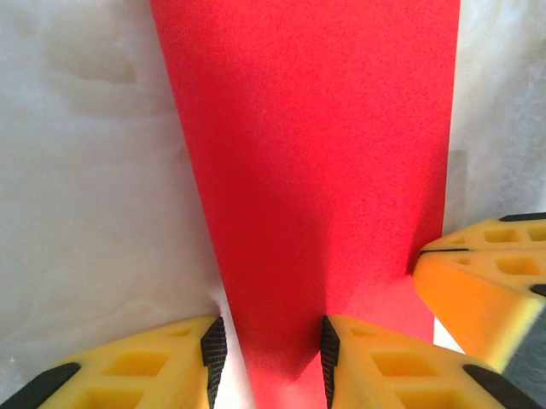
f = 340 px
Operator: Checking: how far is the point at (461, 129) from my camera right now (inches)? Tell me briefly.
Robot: From where the picture was taken, the point at (461, 129) is about 4.6 in away.
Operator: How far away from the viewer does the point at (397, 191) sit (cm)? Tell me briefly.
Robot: In this image, the depth of the point at (397, 191) is roughly 11.0 cm.
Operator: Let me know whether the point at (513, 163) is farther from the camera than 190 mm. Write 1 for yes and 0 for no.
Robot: 0
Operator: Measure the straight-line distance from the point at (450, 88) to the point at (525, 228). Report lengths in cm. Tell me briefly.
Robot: The real-world distance between the point at (450, 88) and the point at (525, 228) is approximately 5.9 cm.
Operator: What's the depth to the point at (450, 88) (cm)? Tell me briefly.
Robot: The point at (450, 88) is at a depth of 10.7 cm.
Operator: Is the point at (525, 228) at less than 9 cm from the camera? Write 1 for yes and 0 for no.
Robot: 0
